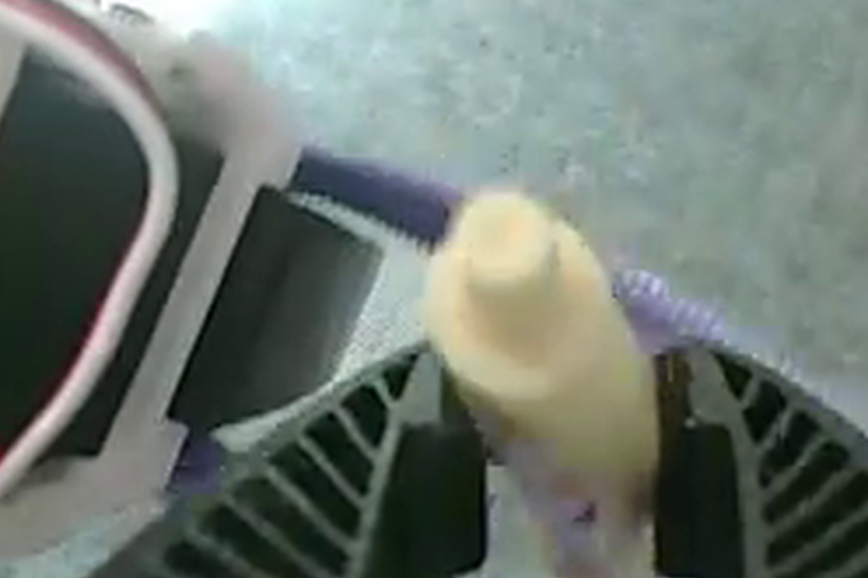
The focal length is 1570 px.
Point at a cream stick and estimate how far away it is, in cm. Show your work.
Location: (540, 338)
Endpoints: (479, 430), (639, 343)
Size in pixels = √((639 - 479)² + (430 - 343)²) = 182 px
True size ≈ 1.4 cm
Depth = focal length × true size / size in pixels = 1570 × 1.4 / 182 = 12.1 cm
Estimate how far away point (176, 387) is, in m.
0.196
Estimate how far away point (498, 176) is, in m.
0.429
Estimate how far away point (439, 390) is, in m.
0.120
